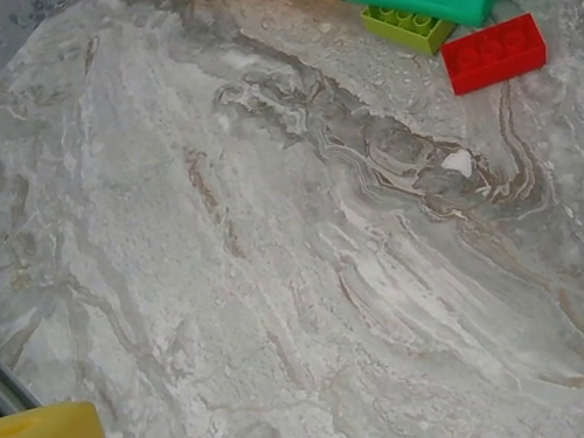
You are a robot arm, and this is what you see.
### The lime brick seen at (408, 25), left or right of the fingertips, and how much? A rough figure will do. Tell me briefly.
For the lime brick seen at (408, 25): 0.04 meters right.

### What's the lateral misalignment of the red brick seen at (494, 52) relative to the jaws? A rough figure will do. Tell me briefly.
That's 0.09 meters right.

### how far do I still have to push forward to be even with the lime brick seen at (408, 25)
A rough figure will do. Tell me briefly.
Something like 0.35 meters.

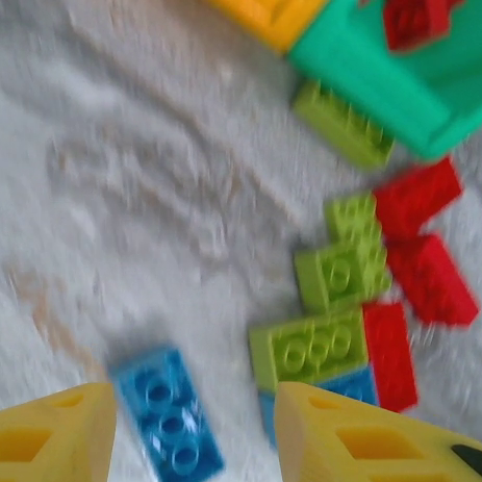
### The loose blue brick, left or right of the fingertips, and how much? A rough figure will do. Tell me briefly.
For the loose blue brick: 0.01 meters left.

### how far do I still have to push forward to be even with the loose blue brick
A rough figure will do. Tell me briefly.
Something like 0.06 meters.

